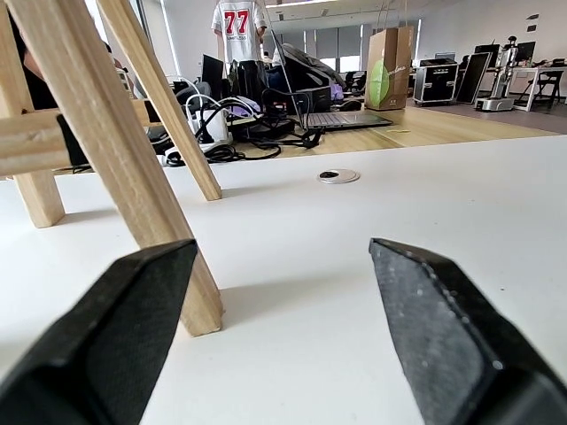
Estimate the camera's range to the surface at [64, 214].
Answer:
It's roughly 32.9 cm from the lens.
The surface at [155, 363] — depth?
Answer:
Maybe 7.3 cm.
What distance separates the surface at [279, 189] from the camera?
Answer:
35.5 cm.
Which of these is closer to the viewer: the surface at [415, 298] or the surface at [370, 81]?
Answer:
It looks like the surface at [415, 298] is nearer.
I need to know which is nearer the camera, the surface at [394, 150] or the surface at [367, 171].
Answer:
I'd say the surface at [367, 171].
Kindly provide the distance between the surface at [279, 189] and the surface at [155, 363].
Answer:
Roughly 29.7 cm in a straight line.
